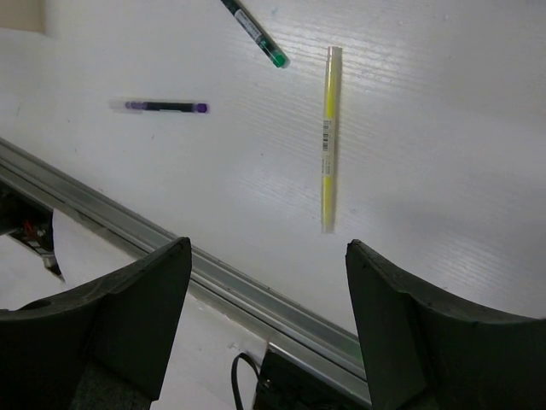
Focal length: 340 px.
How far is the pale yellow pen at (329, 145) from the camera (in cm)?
28.1
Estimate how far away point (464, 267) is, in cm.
25.3
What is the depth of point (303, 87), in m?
0.277
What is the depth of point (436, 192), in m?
0.249
